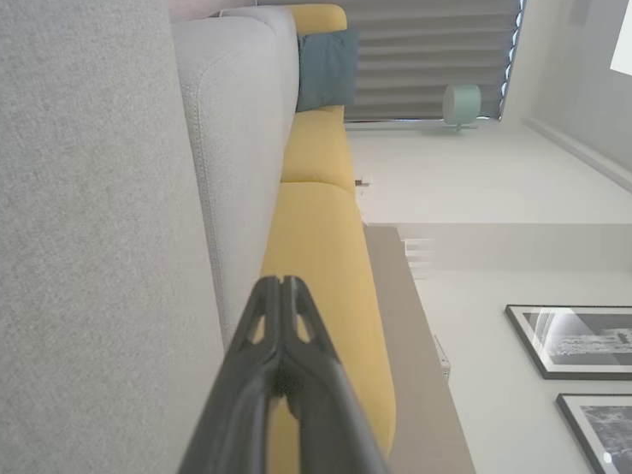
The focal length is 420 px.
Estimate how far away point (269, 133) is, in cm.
109.1
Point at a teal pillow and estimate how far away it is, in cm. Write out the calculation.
Position in the image: (329, 49)
Opposite edges: (326, 105), (328, 33)
Span in pixels = sqrt((328 - 326)^2 + (105 - 33)^2) = 72 px
Real span ≈ 43.1 cm
Depth = focal length * real span / span in pixels = 420 * 43.1 / 72 = 251.4 cm
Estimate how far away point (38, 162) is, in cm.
18.1
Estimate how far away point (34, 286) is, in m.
0.179
